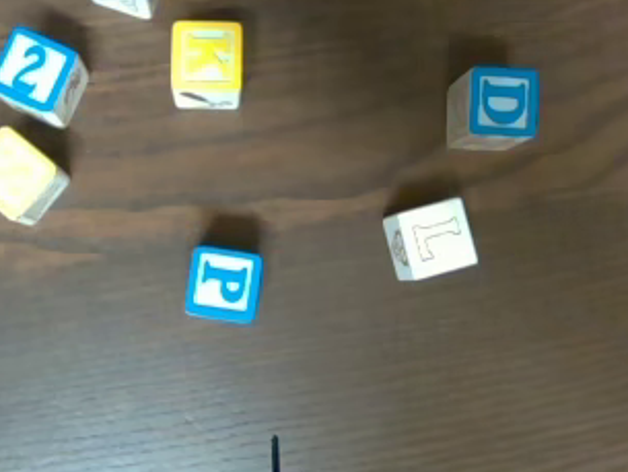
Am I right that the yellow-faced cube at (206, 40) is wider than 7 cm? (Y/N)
N
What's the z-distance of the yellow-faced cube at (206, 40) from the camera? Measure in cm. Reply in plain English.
Estimated at 28.9 cm.
